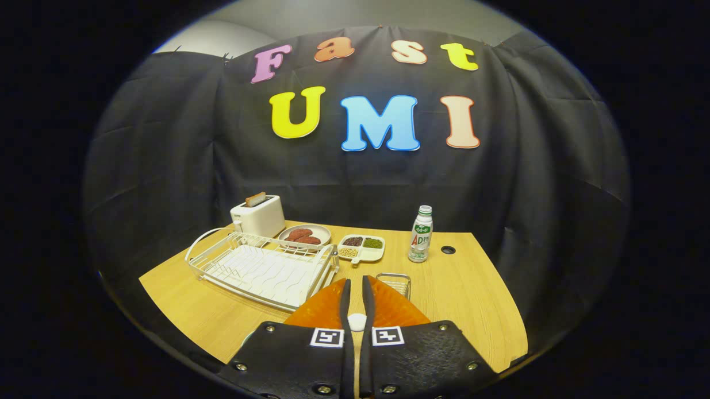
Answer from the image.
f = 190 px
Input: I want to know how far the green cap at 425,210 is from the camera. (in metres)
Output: ~0.496 m.
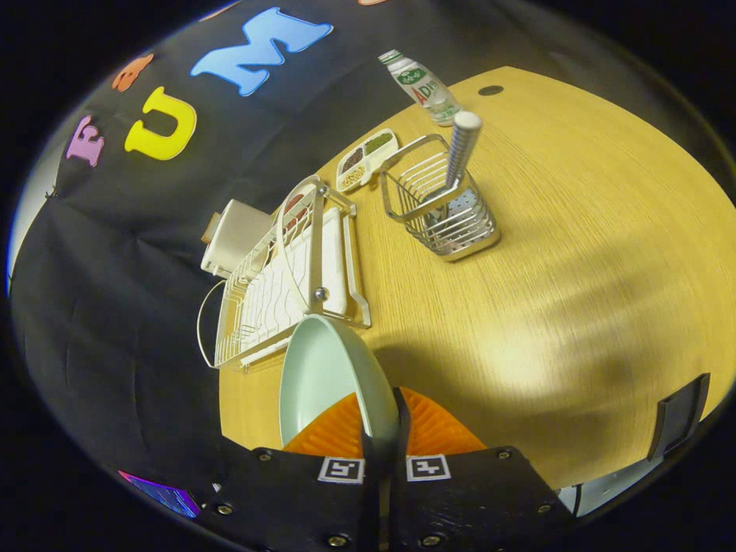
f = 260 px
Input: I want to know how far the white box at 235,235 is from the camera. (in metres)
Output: ~0.566 m.
